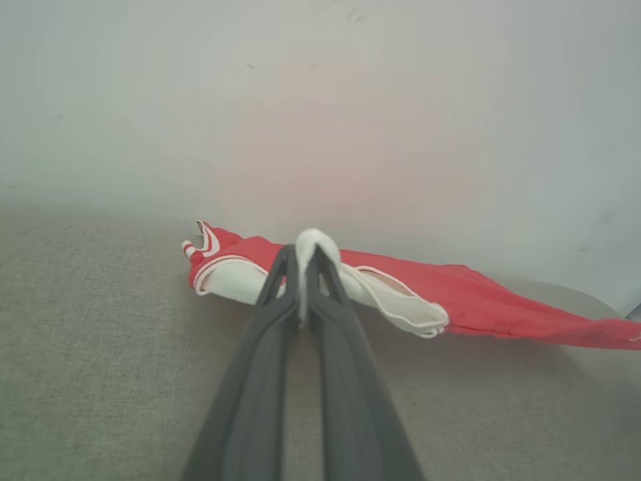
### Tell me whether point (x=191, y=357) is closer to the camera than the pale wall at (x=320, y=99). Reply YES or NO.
YES

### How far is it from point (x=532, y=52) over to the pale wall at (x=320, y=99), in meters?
0.317m

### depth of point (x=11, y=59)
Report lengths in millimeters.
356mm

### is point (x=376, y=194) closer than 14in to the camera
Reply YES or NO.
NO

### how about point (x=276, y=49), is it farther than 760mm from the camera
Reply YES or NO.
NO

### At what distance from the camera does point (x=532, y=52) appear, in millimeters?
455mm

